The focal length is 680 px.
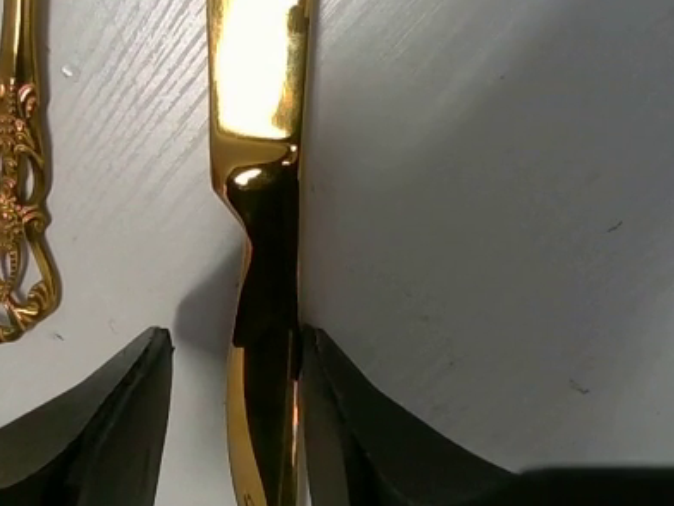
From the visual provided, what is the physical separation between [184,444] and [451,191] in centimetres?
8.8

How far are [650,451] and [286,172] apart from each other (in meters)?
0.10

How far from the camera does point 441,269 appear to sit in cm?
13.0

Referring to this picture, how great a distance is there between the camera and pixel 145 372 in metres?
0.11

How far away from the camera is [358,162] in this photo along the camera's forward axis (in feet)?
0.40

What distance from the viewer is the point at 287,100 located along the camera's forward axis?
0.379 feet

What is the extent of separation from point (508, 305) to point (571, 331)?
13 millimetres

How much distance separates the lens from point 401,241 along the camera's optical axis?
0.422 ft

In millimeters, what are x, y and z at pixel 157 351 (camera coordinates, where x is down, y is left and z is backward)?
(19, 35, -127)

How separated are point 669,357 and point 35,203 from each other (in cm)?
12.8

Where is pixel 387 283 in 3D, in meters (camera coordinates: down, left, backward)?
(0.006, -0.010, -0.133)

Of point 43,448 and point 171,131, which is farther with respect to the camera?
point 171,131

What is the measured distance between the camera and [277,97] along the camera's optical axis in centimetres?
11.5

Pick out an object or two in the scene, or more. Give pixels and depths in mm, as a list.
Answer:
- gold table knife (262,19): 110 mm
- ornate gold utensil handle (11,217): 134 mm

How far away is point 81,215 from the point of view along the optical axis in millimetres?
134

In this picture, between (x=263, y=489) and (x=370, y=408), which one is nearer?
(x=370, y=408)

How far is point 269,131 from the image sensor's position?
4.65 inches

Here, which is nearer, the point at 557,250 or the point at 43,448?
the point at 43,448
